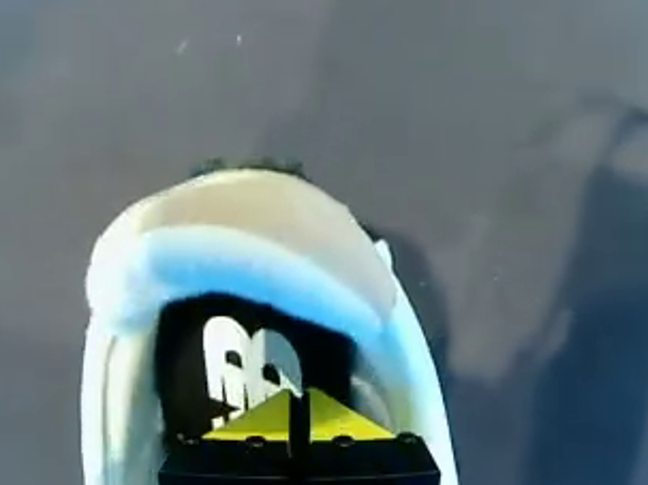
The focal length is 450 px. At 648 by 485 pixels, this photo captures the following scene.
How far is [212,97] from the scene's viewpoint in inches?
7.34

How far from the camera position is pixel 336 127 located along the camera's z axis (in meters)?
0.186

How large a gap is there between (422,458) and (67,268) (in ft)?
0.539

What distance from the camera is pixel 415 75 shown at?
0.191 meters

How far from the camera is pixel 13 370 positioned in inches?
6.60

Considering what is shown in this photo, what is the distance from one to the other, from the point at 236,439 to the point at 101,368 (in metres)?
0.040

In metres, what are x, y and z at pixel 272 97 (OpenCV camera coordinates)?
(-0.022, -0.063, 0.187)

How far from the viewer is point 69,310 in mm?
173

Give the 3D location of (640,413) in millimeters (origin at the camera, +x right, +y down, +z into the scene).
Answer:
(161, 87, 175)

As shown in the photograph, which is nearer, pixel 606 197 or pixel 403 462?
pixel 403 462

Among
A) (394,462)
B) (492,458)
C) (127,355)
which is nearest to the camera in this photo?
(394,462)

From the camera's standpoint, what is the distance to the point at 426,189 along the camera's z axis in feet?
0.605

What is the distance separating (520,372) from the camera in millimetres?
176

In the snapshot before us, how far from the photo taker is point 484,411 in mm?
174

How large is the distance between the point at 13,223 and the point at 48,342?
0.059 meters

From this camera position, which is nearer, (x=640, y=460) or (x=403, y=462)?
(x=403, y=462)

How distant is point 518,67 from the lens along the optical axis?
19.4cm

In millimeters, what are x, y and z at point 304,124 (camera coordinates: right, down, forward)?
(-8, -50, 186)

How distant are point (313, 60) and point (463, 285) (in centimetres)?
11.7

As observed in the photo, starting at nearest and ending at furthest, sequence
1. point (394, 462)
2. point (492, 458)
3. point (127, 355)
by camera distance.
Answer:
point (394, 462) → point (127, 355) → point (492, 458)

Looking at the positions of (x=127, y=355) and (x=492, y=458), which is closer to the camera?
(x=127, y=355)

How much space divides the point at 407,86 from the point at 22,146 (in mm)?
186

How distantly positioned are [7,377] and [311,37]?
0.215 metres
